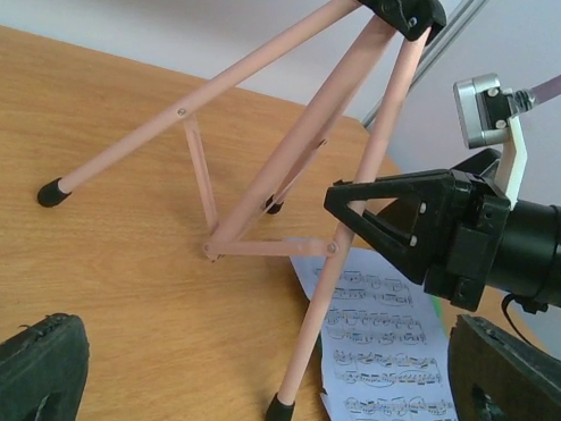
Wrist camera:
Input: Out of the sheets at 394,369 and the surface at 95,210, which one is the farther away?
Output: the sheets at 394,369
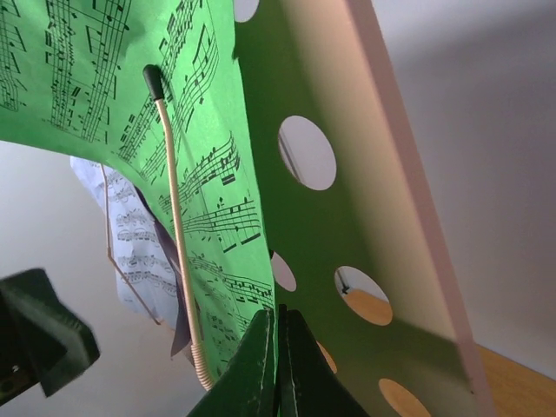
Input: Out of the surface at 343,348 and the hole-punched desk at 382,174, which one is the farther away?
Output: the surface at 343,348
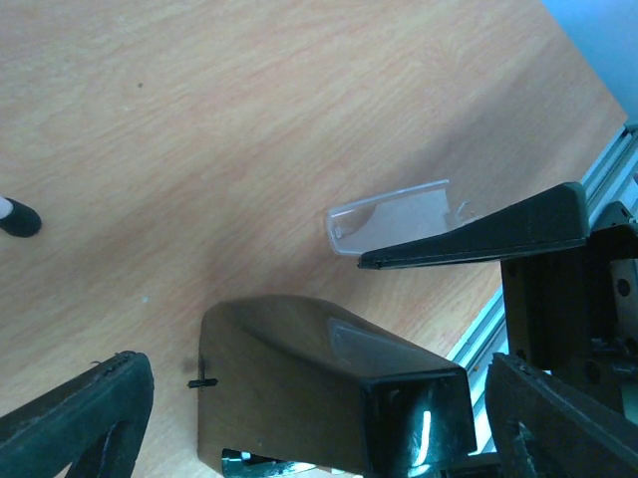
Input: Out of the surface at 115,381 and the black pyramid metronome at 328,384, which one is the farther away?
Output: the black pyramid metronome at 328,384
